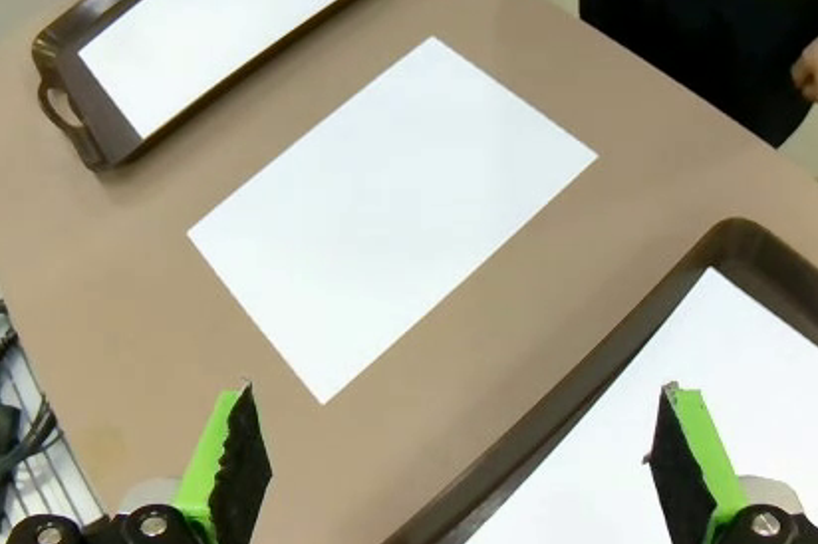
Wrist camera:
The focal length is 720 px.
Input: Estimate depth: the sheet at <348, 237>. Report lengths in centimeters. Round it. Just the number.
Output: 58
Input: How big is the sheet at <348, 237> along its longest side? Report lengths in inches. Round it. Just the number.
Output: 12
